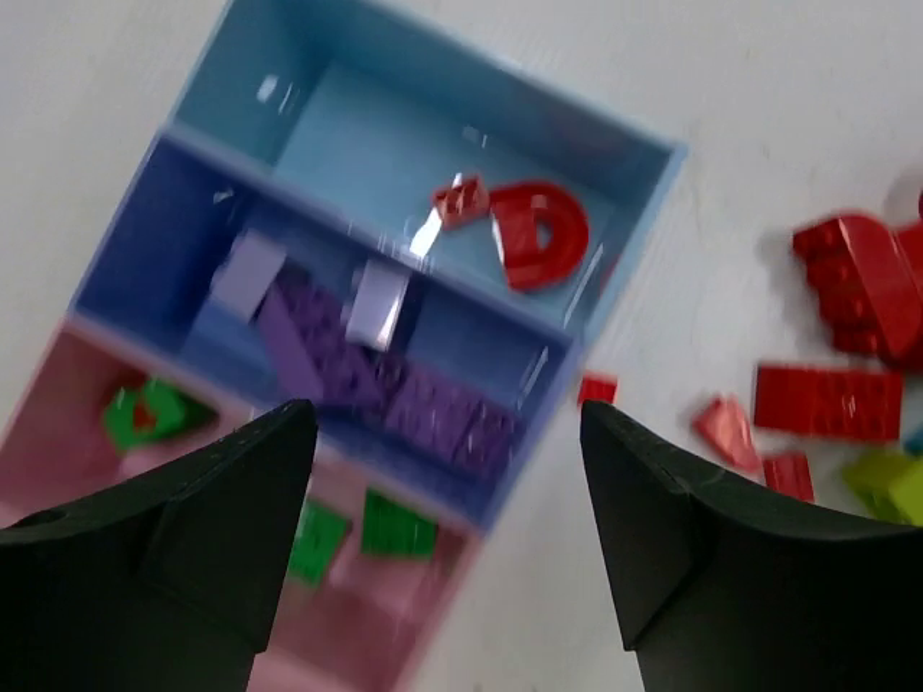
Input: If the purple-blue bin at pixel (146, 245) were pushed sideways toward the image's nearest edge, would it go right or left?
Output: left
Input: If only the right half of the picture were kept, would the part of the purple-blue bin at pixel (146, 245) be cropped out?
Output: yes
